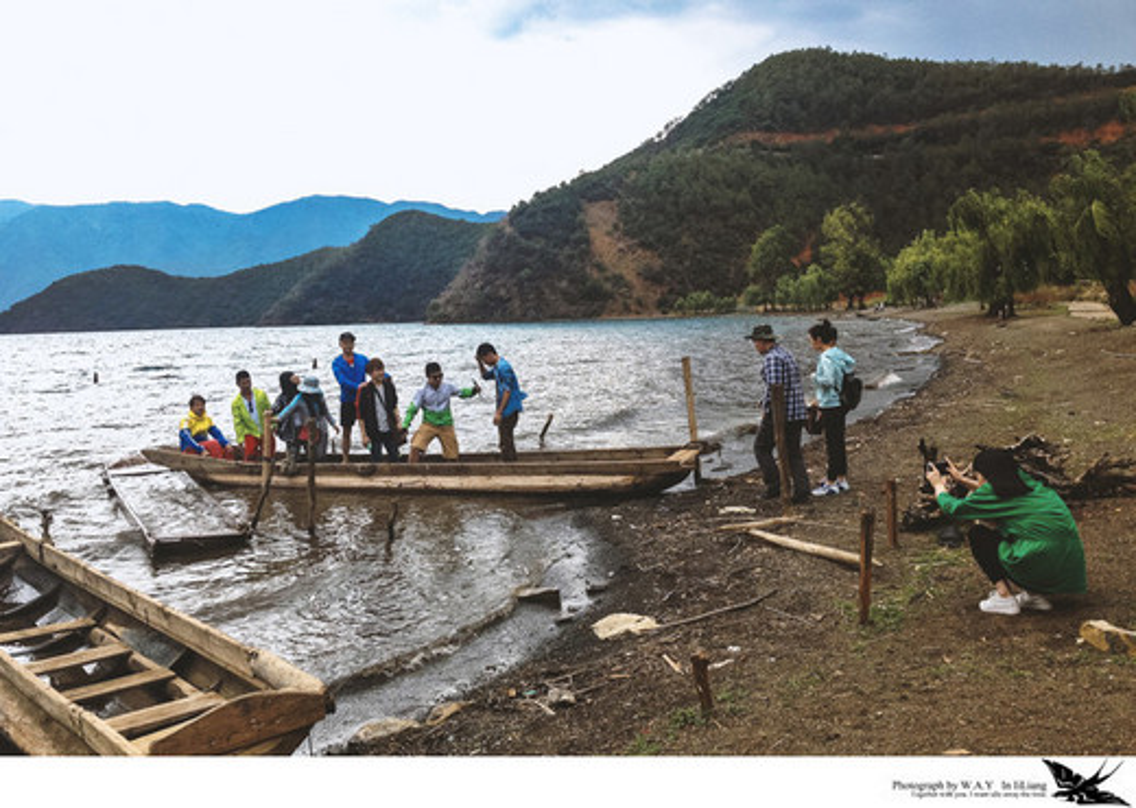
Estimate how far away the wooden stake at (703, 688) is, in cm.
418.8
